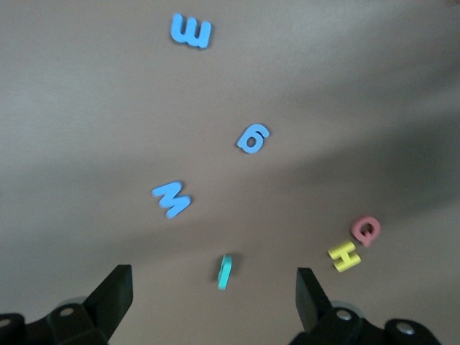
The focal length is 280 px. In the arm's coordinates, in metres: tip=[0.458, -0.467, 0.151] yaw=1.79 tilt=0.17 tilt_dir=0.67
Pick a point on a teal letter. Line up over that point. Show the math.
Teal letter: pixel (225, 271)
Where the gripper would land: (212, 197)
Error right in the picture: about 0.011 m
Error up in the picture: about -0.083 m
Picture right, in the arm's axes = (cos(yaw), sin(yaw)) = (cos(1.79), sin(1.79)) = (-0.217, 0.976)
Picture up, in the arm's axes = (-sin(yaw), cos(yaw)) = (-0.976, -0.217)
Move = error right * picture right + error up * picture up = 0.011 * (-0.217, 0.976) + (-0.083) * (-0.976, -0.217) = (0.079, 0.029) m
Goal = tip + move = (0.458, -0.467) + (0.079, 0.029) = (0.537, -0.438) m
Distance to move = sqrt(0.079^2 + 0.029^2) = 0.084 m
Lined up already (within 0.02 m)? 0.084 >= 0.02, so no
